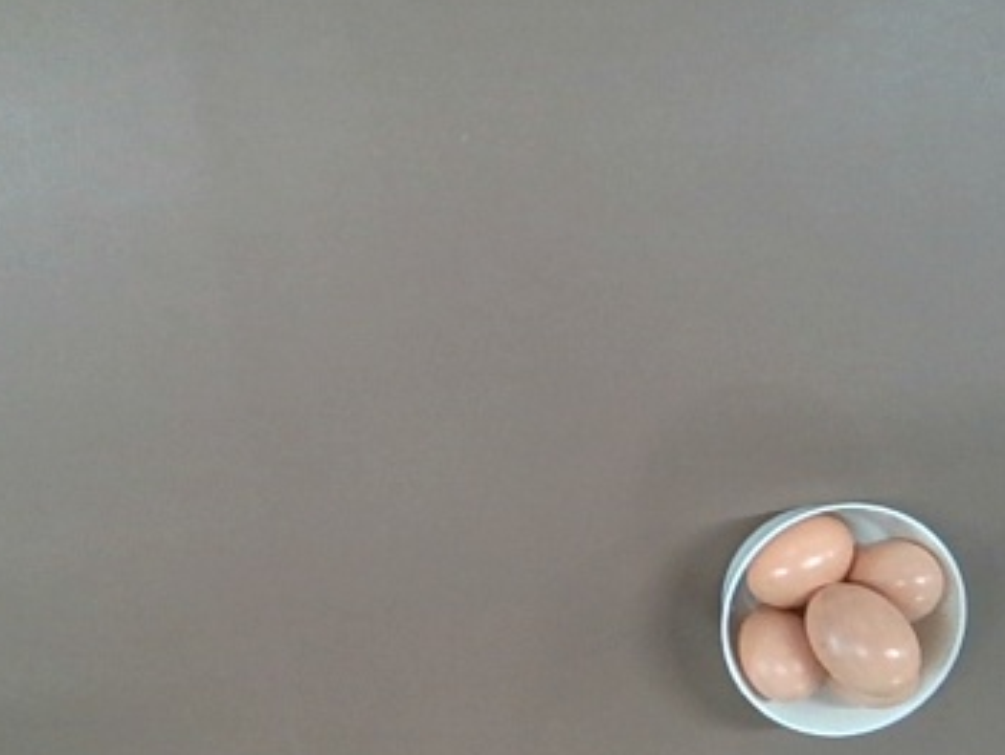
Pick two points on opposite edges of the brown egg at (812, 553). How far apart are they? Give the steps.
True span ≈ 5.6 cm
Edges: (752, 594), (848, 530)
Apparent span = √((848 − 752)² + (594 − 530)²) = 115 px
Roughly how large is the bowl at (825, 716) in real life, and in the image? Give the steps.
True span ≈ 11.5 cm
Edges: (722, 620), (966, 620)
Apparent span = 966 − 722 = 244 px
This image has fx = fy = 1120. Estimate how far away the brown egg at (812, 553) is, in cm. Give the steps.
Distance = focal length × true span / apparent span = 1120 × 5.6 / 115 = 54.5 cm
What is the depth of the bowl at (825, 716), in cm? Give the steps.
Distance = focal length × true span / apparent span = 1120 × 11.5 / 244 = 52.8 cm
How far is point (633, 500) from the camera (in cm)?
57.0
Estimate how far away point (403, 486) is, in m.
0.571
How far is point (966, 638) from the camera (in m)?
0.583
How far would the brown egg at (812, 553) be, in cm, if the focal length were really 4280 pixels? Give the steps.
Distance = focal length × true span / apparent span = 4280 × 5.6 / 115 = 208.4 cm
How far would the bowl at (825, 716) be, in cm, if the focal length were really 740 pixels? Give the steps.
Distance = focal length × true span / apparent span = 740 × 11.5 / 244 = 34.9 cm
